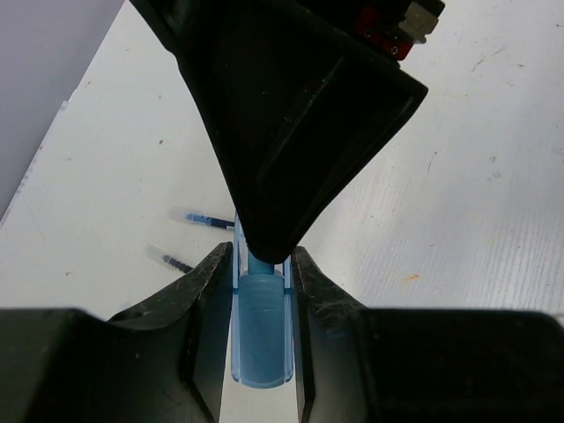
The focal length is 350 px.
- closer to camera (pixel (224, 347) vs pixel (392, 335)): Pixel (392, 335).
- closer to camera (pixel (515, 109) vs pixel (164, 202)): Pixel (515, 109).
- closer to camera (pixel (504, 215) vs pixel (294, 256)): Pixel (294, 256).
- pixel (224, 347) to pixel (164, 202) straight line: 33 cm.
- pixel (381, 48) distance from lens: 10 cm.
